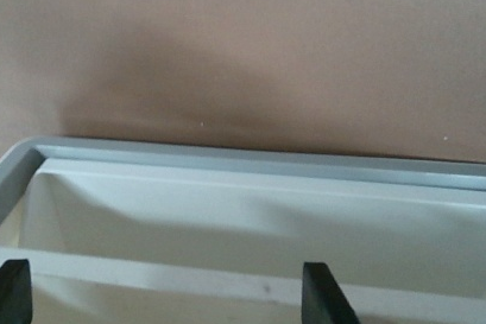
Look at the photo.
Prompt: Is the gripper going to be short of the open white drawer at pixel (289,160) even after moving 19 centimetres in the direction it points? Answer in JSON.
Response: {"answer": false}

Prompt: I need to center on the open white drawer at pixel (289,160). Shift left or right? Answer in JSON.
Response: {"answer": "right"}

